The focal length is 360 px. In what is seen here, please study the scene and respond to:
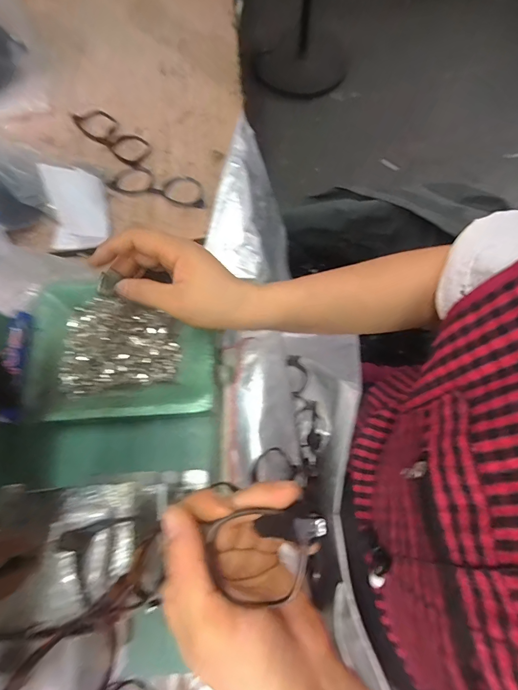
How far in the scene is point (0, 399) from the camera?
34.1 centimetres

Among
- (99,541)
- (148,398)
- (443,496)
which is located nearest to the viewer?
(99,541)

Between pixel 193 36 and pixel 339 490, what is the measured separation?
1.025m

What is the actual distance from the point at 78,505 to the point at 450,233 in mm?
1439

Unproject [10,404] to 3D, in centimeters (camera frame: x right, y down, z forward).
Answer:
(-23.9, 5.8, 35.2)

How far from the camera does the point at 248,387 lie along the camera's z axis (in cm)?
44.2

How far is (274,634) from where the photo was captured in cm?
18.3

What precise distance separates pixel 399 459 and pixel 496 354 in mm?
123

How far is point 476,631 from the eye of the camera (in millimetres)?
216

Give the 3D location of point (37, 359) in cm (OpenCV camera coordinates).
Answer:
(-24.3, 1.6, 40.0)

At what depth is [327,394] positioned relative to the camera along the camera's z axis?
56.8cm

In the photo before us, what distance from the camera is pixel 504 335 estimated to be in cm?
22.1

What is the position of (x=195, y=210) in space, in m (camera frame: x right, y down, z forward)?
(-0.098, -0.208, 0.560)

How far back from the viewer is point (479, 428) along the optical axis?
23.0cm

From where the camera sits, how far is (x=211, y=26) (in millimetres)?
882

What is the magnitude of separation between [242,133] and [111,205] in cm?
25.2

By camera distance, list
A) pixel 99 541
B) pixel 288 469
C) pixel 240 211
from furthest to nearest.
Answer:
pixel 240 211 → pixel 288 469 → pixel 99 541

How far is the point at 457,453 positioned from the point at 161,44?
1031mm

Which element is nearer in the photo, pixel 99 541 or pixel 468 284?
pixel 99 541

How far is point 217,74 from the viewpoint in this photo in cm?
74.8

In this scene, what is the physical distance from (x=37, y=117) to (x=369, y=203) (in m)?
1.097

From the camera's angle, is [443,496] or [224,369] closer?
[443,496]

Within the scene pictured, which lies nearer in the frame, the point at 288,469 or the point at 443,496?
the point at 443,496
